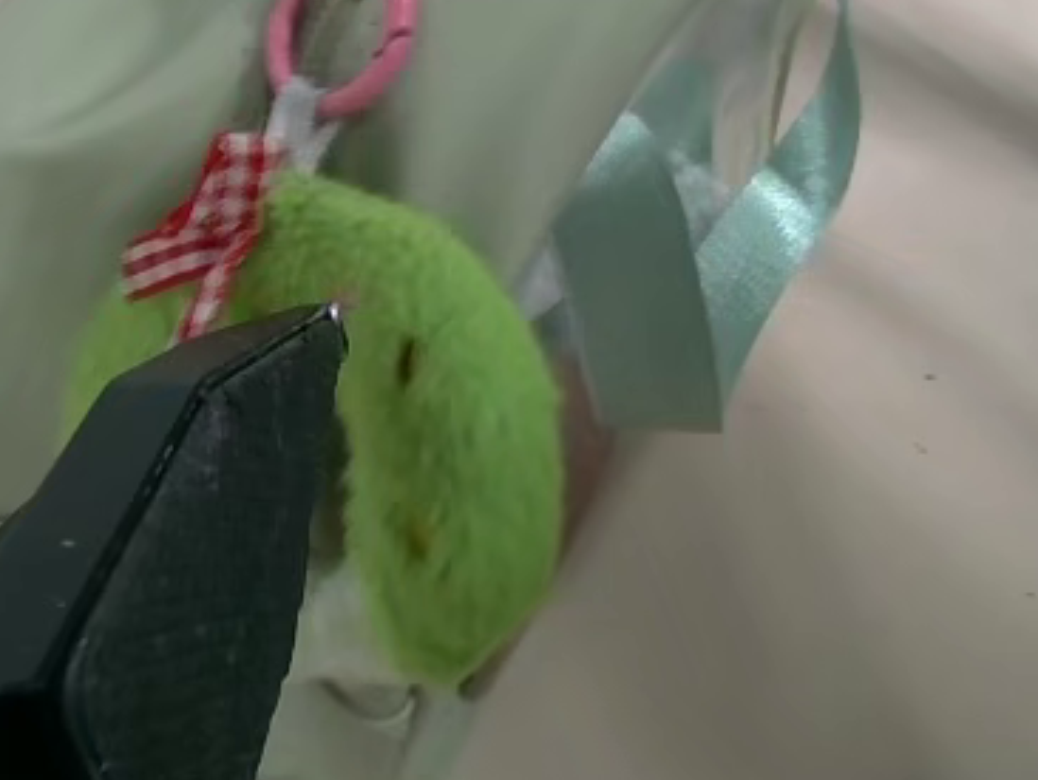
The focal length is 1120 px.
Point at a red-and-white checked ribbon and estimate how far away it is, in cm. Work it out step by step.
Position in the image: (208, 234)
Endpoints: (168, 287), (283, 143)
Size in the image = sqrt((283 - 168)**2 + (287 - 143)**2) = 184 px
Real size ~ 2.2 cm
Depth = focal length * real size / size in the image = 1120 * 2.2 / 184 = 13.4 cm
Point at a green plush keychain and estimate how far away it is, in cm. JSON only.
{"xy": [446, 395], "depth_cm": 11.8}
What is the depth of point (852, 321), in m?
0.338
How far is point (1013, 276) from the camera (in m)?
0.378
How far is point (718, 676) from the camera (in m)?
0.243
